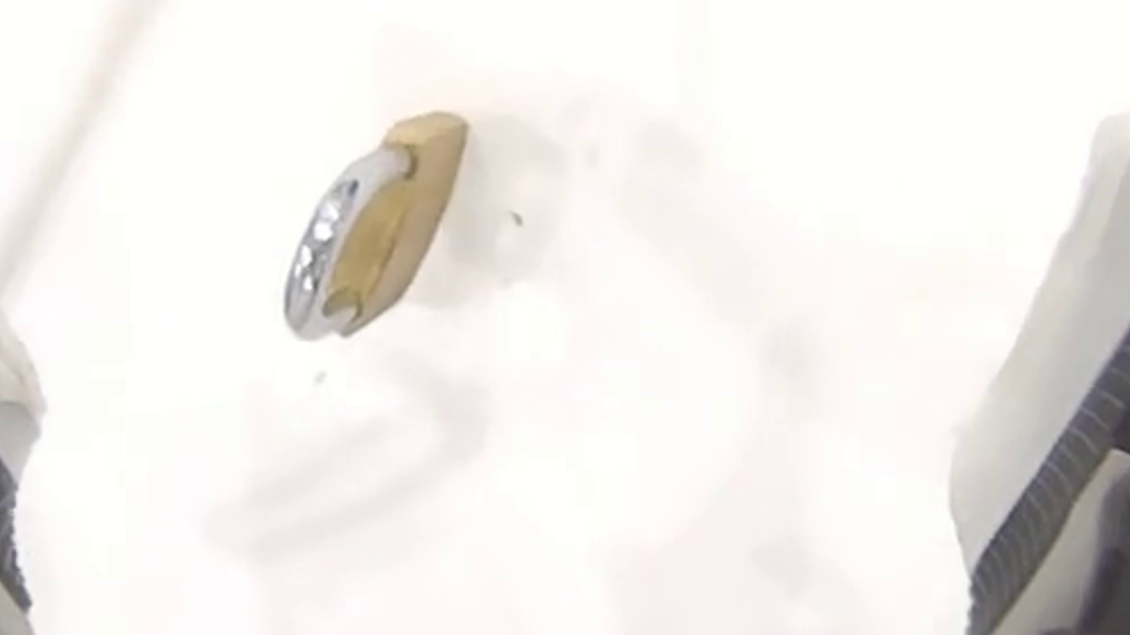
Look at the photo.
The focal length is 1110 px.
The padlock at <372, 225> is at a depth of 8.7 inches.
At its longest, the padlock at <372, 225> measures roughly 2.0 inches.
